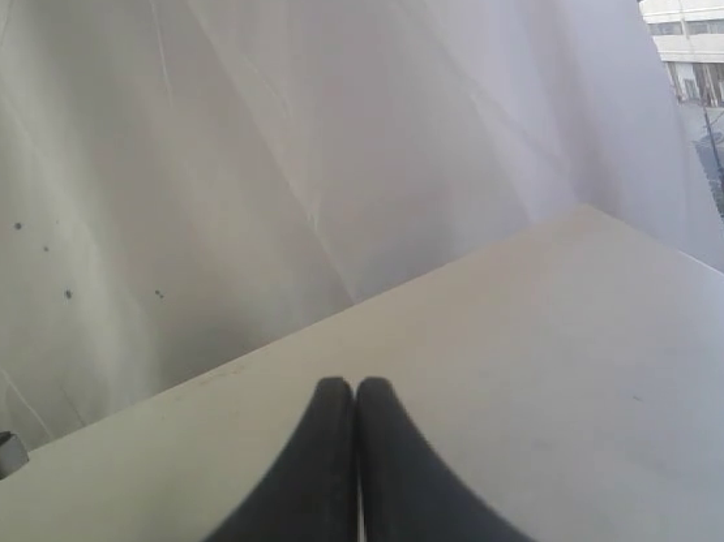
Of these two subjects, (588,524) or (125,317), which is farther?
(125,317)

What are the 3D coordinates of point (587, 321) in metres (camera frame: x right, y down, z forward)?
(0.190, 0.042, 0.551)

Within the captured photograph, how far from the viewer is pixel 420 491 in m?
0.080

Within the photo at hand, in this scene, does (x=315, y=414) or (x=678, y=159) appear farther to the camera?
(x=678, y=159)

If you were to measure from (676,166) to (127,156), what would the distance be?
26.29 inches

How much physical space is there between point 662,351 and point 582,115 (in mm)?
400

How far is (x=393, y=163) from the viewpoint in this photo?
0.793 metres

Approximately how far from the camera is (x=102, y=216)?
78.3 cm

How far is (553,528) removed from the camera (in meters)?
0.372

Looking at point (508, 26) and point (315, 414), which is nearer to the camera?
point (315, 414)

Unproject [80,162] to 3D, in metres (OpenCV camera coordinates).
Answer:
(-0.337, -0.130, 0.760)

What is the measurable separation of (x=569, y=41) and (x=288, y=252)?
0.419m

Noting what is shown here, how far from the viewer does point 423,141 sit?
2.580ft

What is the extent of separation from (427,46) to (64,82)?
42.2 cm

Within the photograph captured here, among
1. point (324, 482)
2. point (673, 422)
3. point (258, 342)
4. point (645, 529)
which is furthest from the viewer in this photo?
point (258, 342)

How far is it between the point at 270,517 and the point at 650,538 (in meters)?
0.329

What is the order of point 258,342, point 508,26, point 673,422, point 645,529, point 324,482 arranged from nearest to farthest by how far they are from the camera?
point 324,482 < point 645,529 < point 673,422 < point 508,26 < point 258,342

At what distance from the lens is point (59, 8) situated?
2.323ft

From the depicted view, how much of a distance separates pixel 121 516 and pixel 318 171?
0.434m

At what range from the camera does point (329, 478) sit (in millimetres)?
84

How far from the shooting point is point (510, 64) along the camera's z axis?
0.763 m

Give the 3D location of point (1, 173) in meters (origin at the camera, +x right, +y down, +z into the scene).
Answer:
(-0.428, -0.116, 0.755)

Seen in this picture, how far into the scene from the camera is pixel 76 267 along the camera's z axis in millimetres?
800
